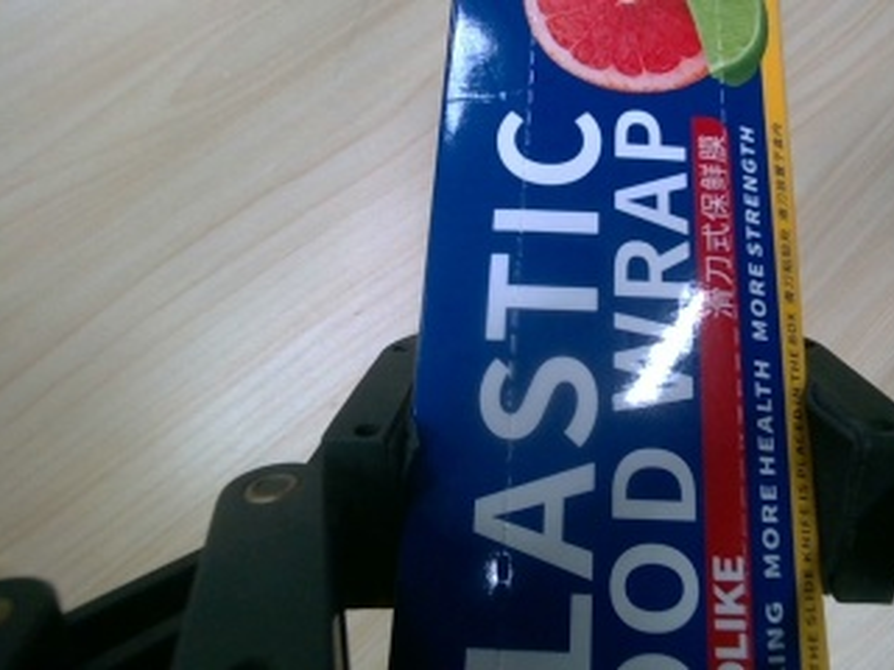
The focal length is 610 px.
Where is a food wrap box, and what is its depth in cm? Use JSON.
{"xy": [610, 540], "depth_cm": 7.6}
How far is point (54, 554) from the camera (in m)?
0.211
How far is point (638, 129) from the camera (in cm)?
9.3
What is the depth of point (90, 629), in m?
0.060
